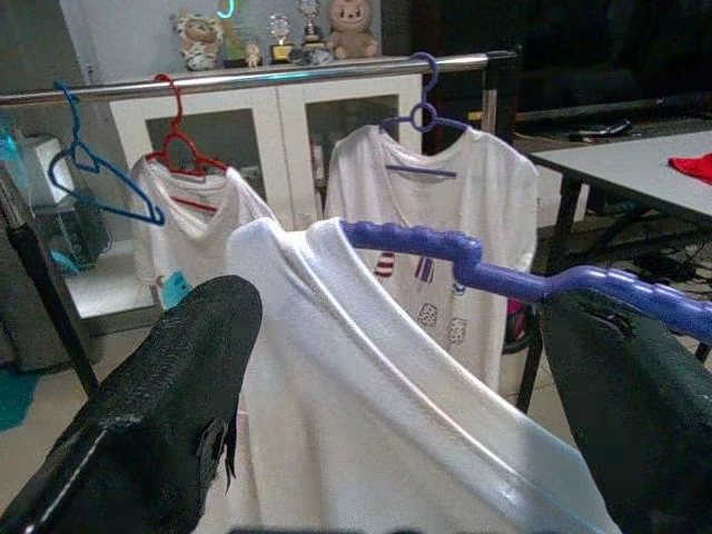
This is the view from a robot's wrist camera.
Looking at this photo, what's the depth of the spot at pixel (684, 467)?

2.4 inches

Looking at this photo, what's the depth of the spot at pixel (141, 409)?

2.3 inches

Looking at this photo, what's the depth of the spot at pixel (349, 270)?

7.3 inches

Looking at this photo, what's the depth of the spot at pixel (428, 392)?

6.8 inches

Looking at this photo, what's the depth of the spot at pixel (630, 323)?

3.1 inches

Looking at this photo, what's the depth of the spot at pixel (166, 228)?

26.8 inches

